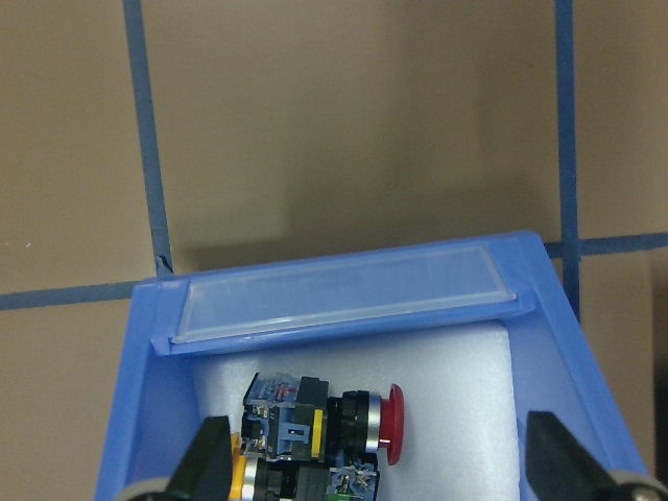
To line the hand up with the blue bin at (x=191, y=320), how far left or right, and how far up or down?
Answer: Left: 7.9 cm, up: 2.0 cm.
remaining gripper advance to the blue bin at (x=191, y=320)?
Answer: Roughly 6.3 cm.
